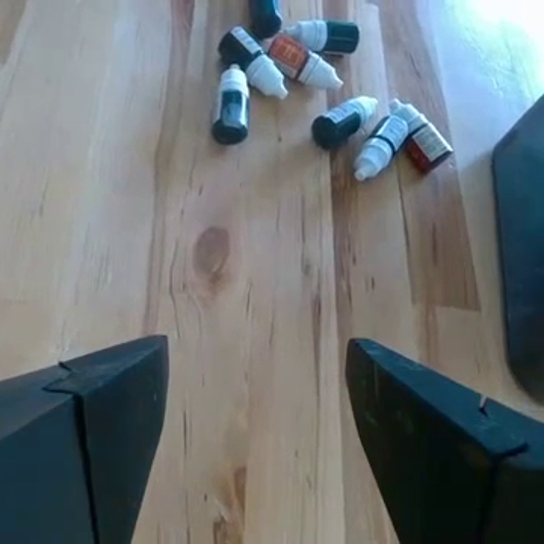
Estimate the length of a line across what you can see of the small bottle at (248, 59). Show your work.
Actual size ≈ 4.8 cm
Edge pixels: (225, 36), (285, 96)
Size in the image = sqrt((285 - 225)^2 + (96 - 36)^2) = 85 px
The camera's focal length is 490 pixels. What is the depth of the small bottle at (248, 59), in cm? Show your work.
Depth = focal length * actual size / size in the image = 490 * 4.8 / 85 = 27.7 cm
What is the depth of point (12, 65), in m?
0.253
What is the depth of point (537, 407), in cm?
25.2
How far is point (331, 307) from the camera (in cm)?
24.4
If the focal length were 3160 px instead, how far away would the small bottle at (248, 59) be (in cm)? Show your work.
Depth = focal length * actual size / size in the image = 3160 * 4.8 / 85 = 178.4 cm
